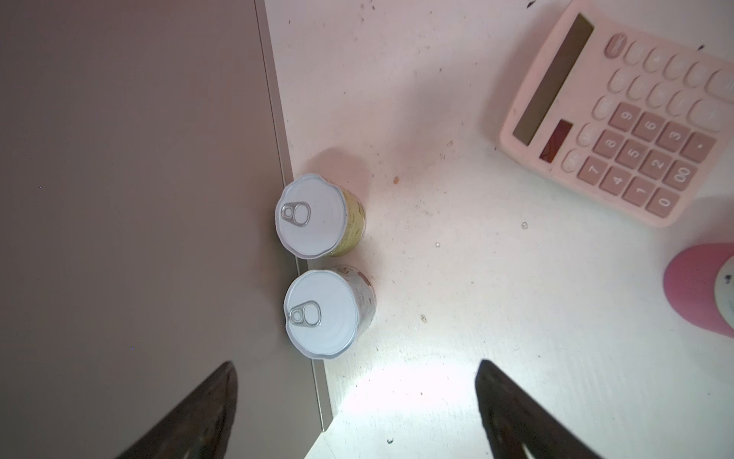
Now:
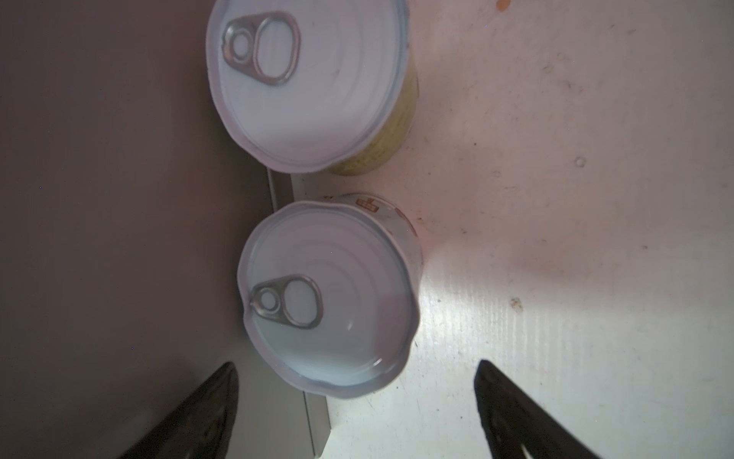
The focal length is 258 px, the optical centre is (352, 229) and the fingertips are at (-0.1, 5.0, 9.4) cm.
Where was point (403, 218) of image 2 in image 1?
[361, 276]
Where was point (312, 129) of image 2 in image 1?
[315, 241]
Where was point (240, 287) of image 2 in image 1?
[284, 309]
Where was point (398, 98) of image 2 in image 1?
[346, 229]
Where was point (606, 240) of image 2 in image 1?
[456, 280]
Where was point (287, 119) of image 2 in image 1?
[305, 238]
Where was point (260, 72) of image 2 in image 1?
[295, 221]
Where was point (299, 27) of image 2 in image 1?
[310, 207]
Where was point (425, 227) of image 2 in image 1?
[375, 281]
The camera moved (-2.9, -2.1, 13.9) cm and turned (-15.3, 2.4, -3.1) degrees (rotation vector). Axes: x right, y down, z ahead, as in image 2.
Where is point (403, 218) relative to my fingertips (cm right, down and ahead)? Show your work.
Same point in image 1: (361, 276)
Lens distortion: small
With the camera's turn undone = (361, 276) rotated by (15.3, -2.4, 3.1) degrees = (349, 207)
Parallax in x = 349 − 403 = -54 px
Pixels from centre = 349 − 352 = -3 px
Depth = (focal length × move right − pixels from centre × move ahead) / parallax = (258 × (-2.9) − (-3) × 13.9) / (-54) = (-748.2 − (-41.7)) / (-54) = -706.5 / (-54) = 13.1 cm
Right of the camera = (x − centre x) × depth / focal length = (403 − 352) × 13.1 / 258 = 2.6 cm
Down from the camera = (y − centre y) × depth / focal length = (218 − 229) × 13.1 / 258 = -0.6 cm
From the fingertips = (right, down, depth) − fingertips = (2.6, -0.6, 13.1) − (-0.1, 5.0, 9.4) = (2.7, -5.6, 3.7) cm
If I closed now, would that point be between the fingertips? no
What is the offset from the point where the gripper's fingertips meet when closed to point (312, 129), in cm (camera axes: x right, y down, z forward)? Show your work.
Same point in image 1: (315, 241)
Lens distortion: small, but non-square pixels can throw off triangulation
Estimated depth ≈ 9.1 cm
Right of the camera ≈ -1.4 cm
Down from the camera ≈ -3.3 cm
From the fingertips = (right, down, depth) − fingertips = (-1.4, -3.3, 9.1) − (-0.1, 5.0, 9.4) = (-1.3, -8.3, -0.3) cm
If I closed now, would that point be between the fingertips? no
